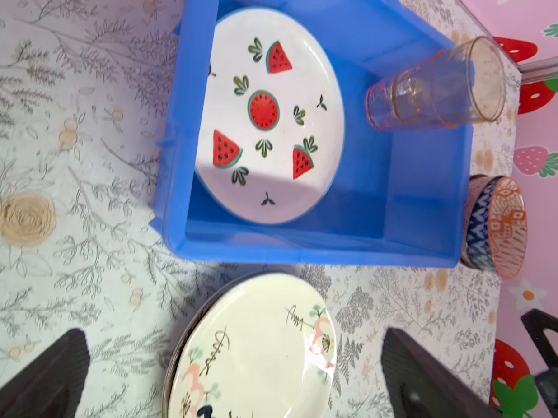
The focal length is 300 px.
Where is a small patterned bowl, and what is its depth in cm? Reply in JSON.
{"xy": [501, 217], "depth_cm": 41.9}
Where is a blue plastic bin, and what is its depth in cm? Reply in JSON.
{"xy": [386, 217], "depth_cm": 43.7}
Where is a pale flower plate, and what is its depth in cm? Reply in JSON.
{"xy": [254, 373], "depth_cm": 31.4}
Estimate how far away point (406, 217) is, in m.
0.41
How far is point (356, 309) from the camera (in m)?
0.42
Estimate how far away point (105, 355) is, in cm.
25.9
